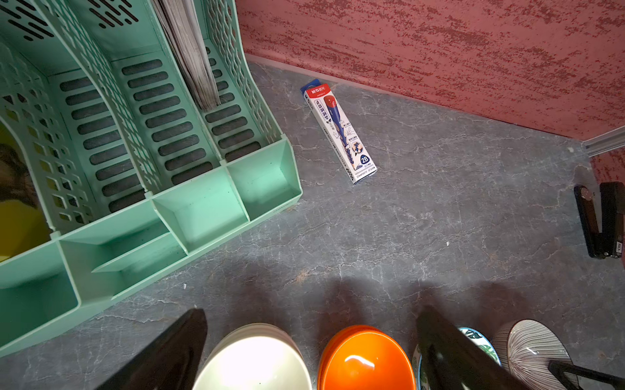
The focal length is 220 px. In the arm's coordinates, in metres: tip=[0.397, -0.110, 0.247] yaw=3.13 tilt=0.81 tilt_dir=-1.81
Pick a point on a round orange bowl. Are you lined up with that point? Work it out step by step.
Round orange bowl: at (365, 362)
Spot straight below the gripper: (272, 284)
Error right in the image ≈ 0.119 m
Error up in the image ≈ -0.086 m
Image right, in the arm's axes = (cos(yaw), sin(yaw)) = (cos(3.13), sin(3.13)) = (-1.000, 0.012)
Image up, in the arm's axes = (-sin(yaw), cos(yaw)) = (-0.012, -1.000)
Move = error right * image right + error up * image up = 0.119 * (-1.000, 0.012) + (-0.086) * (-0.012, -1.000) = (-0.118, 0.087) m
Goal = tip + move = (0.397, -0.110) + (-0.118, 0.087) = (0.279, -0.023) m
Length of the move = sqrt((-0.118)^2 + 0.087^2) = 0.147 m
Lined up (within 0.02 m)? 0.147 >= 0.02, so no
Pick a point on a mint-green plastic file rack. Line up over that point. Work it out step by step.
Mint-green plastic file rack: at (116, 198)
Spot straight below the gripper: (272, 284)
Error right in the image ≈ -0.214 m
Error up in the image ≈ 0.106 m
Image right, in the arm's axes = (cos(yaw), sin(yaw)) = (cos(3.13), sin(3.13)) = (-1.000, 0.012)
Image up, in the arm's axes = (-sin(yaw), cos(yaw)) = (-0.012, -1.000)
Move = error right * image right + error up * image up = -0.214 * (-1.000, 0.012) + 0.106 * (-0.012, -1.000) = (0.213, -0.109) m
Goal = tip + move = (0.397, -0.110) + (0.213, -0.109) = (0.610, -0.219) m
Length of the move = sqrt(0.213^2 + (-0.109)^2) = 0.239 m
Lined up before the move (within 0.02 m)? 0.239 >= 0.02, so no
